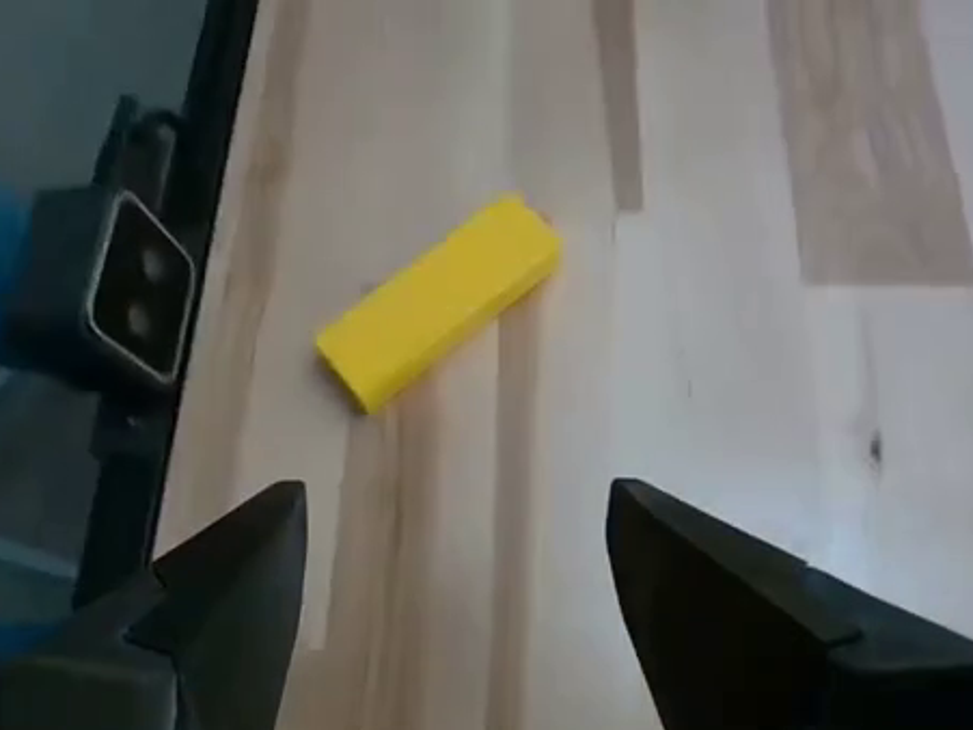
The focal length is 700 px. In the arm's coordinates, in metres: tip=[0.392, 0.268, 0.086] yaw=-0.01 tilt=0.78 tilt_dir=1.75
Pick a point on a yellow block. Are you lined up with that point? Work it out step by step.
Yellow block: at (439, 301)
Going straight down, the gripper lands at: (486, 587)
Offset right in the image ≈ -0.009 m
Offset up in the image ≈ 0.077 m
Image right, in the arm's axes = (cos(yaw), sin(yaw)) = (cos(-0.01), sin(-0.01)) = (1.000, -0.010)
Image up, in the arm's axes = (-sin(yaw), cos(yaw)) = (0.010, 1.000)
Move = offset right · image right + offset up · image up = -0.009 · (1.000, -0.010) + 0.077 · (0.010, 1.000) = (-0.008, 0.077) m
Goal = tip + move = (0.392, 0.268) + (-0.008, 0.077) = (0.384, 0.345) m
Distance to move = √((-0.008)² + 0.077²) = 0.077 m
Lined up (within 0.02 m)? 0.077 ≥ 0.02, so no
